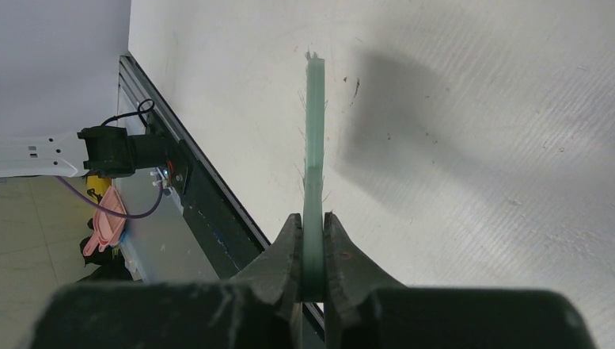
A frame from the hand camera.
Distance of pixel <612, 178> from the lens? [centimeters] Roughly 18.6 cm.
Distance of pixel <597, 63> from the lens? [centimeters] Roughly 18.5 cm.
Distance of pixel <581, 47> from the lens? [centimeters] Roughly 18.9 cm.
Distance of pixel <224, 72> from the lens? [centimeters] Roughly 47.4 cm.
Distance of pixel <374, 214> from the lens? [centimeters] Roughly 31.4 cm.
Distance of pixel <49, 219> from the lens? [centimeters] Roughly 281.8 cm.
